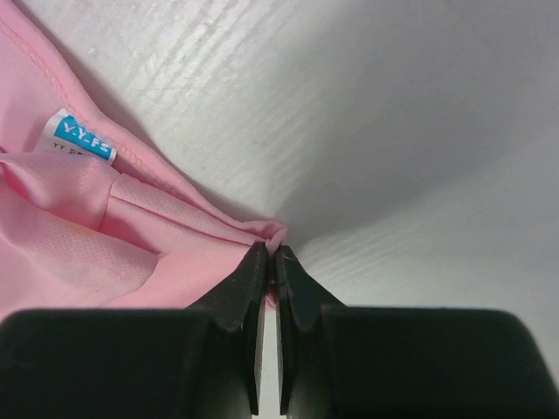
distance from camera to the spot at pixel (518, 280)? Answer in a sentence.
The estimated depth of the spot at pixel (518, 280) from the camera is 14.8 cm.
distance from camera to the spot at pixel (248, 360)? Answer in a sentence.
The estimated depth of the spot at pixel (248, 360) from the camera is 6.6 cm.
distance from camera to the spot at pixel (145, 26)? Answer in a sentence.
The estimated depth of the spot at pixel (145, 26) from the camera is 10.7 cm.
